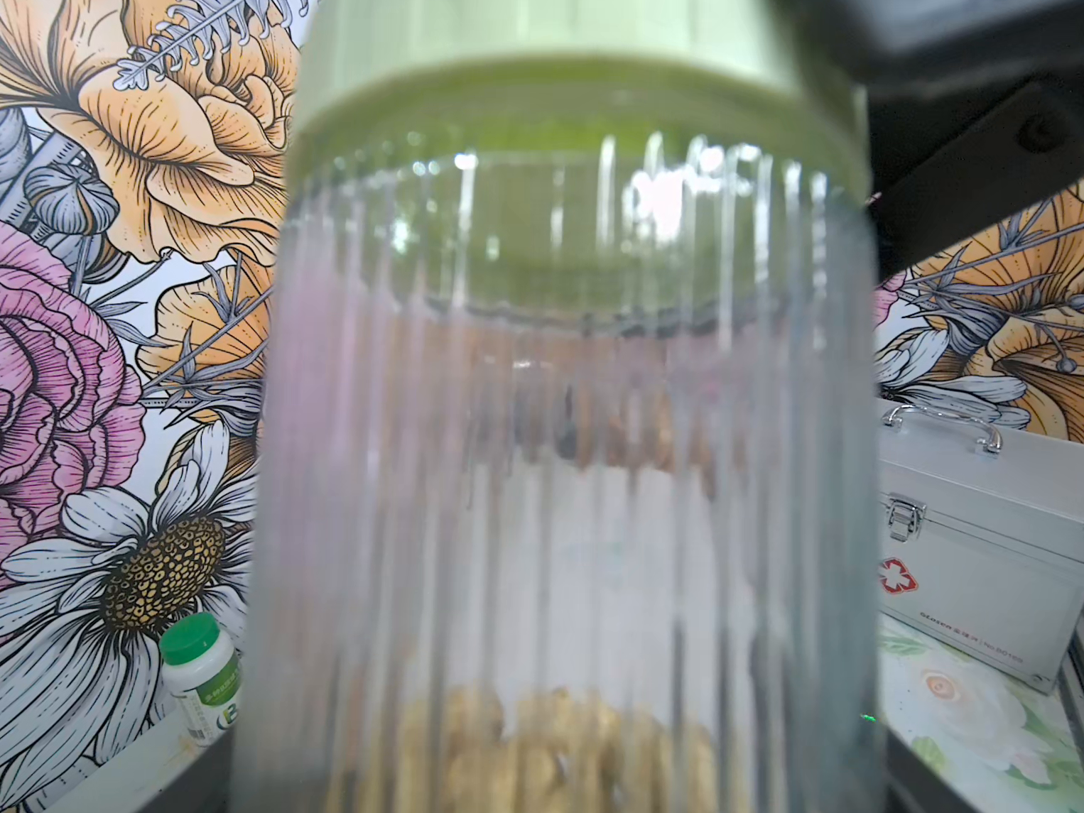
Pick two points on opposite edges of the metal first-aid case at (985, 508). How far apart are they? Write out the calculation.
Physical size ~ 21.1 cm
Opposite edges: (954, 646), (1004, 428)
Size in the image = sqrt((1004 - 954)**2 + (646 - 428)**2) = 224 px
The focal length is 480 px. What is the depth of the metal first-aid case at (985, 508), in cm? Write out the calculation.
Distance from the camera = focal length * physical size / size in the image = 480 * 21.1 / 224 = 45.2 cm
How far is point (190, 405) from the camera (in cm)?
45.7
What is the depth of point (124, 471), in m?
0.42
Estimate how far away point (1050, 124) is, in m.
0.09
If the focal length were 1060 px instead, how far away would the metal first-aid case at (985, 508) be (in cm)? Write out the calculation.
Distance from the camera = focal length * physical size / size in the image = 1060 * 21.1 / 224 = 99.8 cm
